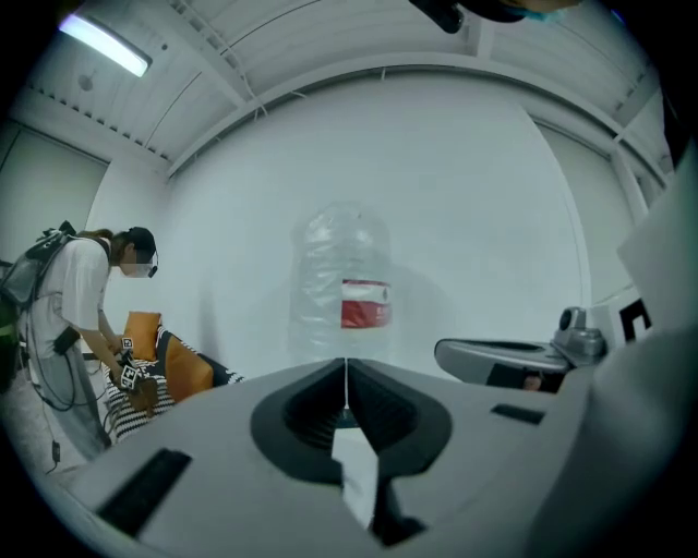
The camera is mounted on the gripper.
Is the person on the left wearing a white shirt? Yes, the person on the left is wearing a white shirt.
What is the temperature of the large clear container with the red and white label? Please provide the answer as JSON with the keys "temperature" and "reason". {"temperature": null, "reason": "The temperature cannot be determined from a photo."}
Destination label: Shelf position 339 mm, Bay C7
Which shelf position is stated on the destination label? 339 mm
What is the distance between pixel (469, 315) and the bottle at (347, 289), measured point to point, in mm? The vector from pixel (469, 315) to the bottle at (347, 289) has a length of 470 millimeters.
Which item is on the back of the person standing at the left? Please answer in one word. Backpack
